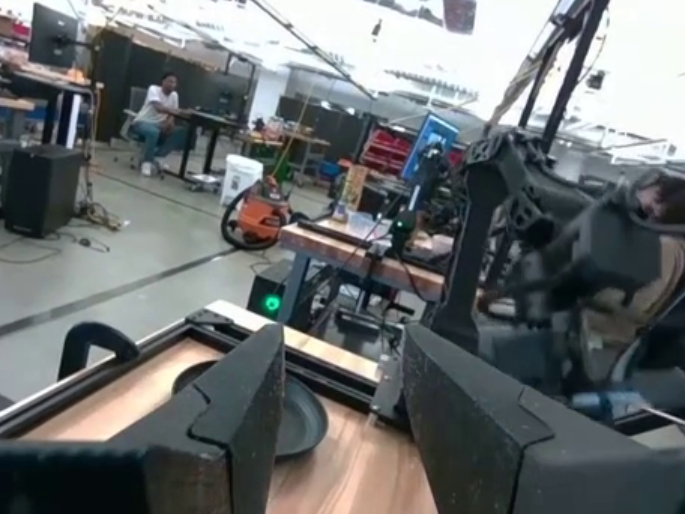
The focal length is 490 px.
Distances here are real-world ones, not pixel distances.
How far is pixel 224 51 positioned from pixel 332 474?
16.505 feet

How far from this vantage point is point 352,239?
70.18 inches

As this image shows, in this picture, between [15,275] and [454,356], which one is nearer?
[454,356]

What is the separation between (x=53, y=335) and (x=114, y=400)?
1738 millimetres

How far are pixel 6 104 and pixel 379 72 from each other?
126.78 inches

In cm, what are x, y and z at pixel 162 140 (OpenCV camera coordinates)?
(-185.1, -119.6, 487.5)

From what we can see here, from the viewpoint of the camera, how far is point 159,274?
291.7 cm

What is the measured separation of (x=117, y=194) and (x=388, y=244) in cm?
324.1

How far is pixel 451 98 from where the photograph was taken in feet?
15.65

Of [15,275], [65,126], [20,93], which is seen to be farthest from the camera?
[65,126]

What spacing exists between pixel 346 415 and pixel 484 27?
4604mm

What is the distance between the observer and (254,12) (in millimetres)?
4732

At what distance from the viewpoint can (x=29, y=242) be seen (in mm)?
2782

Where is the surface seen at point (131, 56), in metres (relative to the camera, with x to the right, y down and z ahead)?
(-2.159, -2.048, 4.808)

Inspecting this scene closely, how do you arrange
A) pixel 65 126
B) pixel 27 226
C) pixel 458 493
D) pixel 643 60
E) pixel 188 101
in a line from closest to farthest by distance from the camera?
pixel 458 493 → pixel 27 226 → pixel 65 126 → pixel 643 60 → pixel 188 101

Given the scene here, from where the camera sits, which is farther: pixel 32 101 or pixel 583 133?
pixel 583 133

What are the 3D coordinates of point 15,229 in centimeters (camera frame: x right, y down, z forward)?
(-200.5, -17.1, 281.8)

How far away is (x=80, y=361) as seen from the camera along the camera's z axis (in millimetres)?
589

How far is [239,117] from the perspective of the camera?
15.934 ft

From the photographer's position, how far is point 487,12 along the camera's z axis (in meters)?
4.38

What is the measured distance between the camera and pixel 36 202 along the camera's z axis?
9.126ft

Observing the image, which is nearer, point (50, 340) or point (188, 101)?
point (50, 340)
